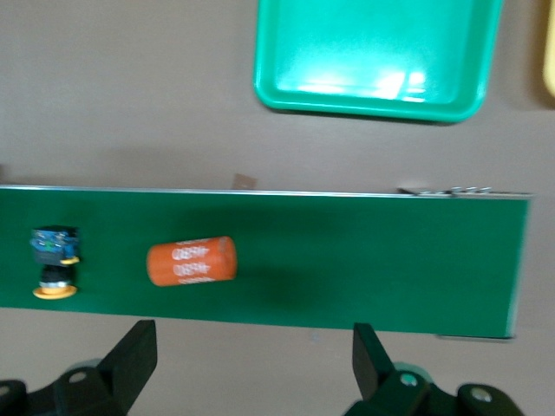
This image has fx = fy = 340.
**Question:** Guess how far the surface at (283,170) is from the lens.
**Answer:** 0.42 metres.

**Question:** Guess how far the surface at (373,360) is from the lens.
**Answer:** 0.12 metres.

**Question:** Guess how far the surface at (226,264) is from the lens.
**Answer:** 0.33 metres.

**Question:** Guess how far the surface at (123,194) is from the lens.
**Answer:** 0.37 metres.

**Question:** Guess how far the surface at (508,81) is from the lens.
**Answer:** 0.37 metres.

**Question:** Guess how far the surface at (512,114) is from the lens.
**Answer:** 0.38 metres.

